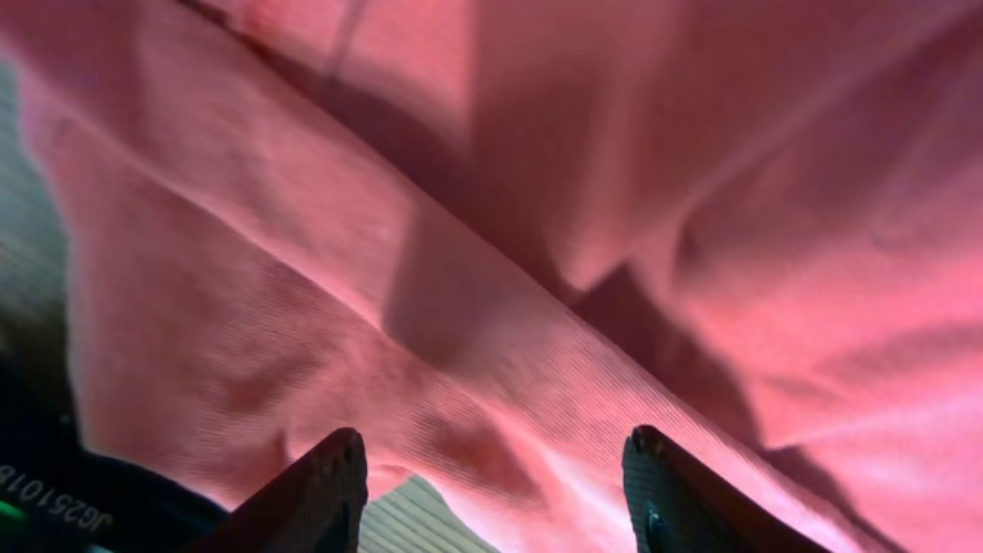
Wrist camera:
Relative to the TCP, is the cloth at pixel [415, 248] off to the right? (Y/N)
N
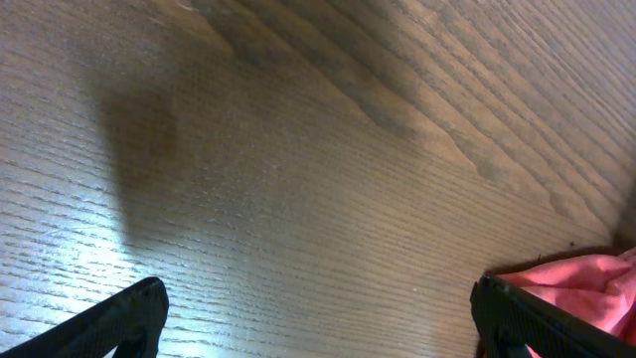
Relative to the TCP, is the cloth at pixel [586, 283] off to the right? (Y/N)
Y
